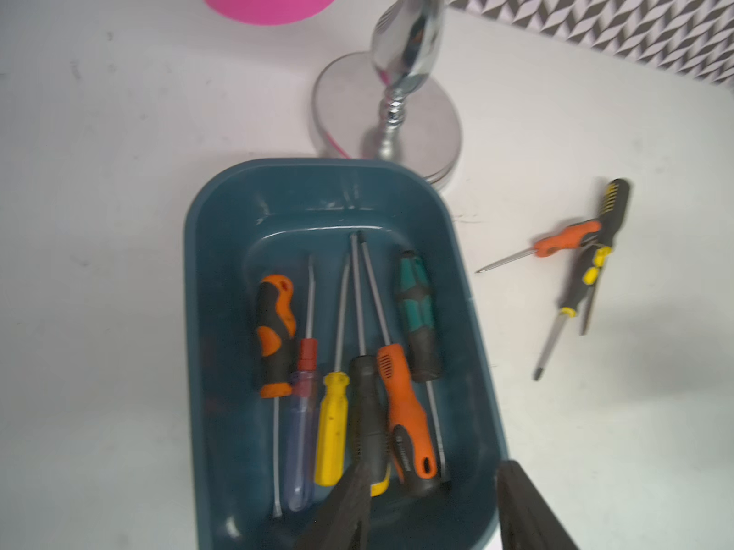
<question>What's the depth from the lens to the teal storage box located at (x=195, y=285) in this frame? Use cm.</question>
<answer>Around 18.0 cm.</answer>
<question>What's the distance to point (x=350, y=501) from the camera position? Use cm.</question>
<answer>The camera is 7.9 cm from point (x=350, y=501).</answer>
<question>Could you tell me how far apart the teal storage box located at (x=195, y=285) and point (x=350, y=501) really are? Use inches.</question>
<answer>5.5 in or so.</answer>
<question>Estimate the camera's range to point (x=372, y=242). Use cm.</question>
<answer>27.8 cm.</answer>
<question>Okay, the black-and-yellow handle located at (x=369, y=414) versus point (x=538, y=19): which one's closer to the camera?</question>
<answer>The black-and-yellow handle located at (x=369, y=414) is nearer the lens.</answer>
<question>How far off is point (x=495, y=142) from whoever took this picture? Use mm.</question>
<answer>About 348 mm from the camera.</answer>
